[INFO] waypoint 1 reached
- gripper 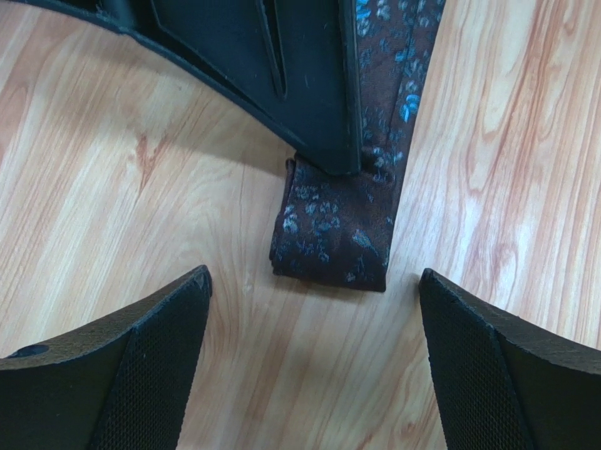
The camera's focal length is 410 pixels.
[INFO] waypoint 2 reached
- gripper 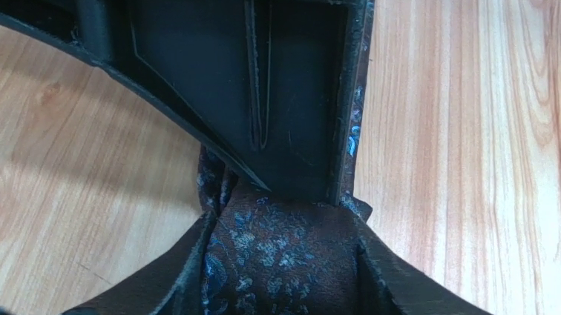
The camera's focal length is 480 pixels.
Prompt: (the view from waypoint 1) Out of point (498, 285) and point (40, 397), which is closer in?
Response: Point (40, 397).

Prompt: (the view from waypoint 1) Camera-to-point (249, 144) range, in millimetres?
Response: ~165 mm.

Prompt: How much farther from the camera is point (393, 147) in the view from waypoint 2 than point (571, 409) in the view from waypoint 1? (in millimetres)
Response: 122 mm.

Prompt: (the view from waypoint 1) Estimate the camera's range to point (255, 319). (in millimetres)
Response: ~152 mm.

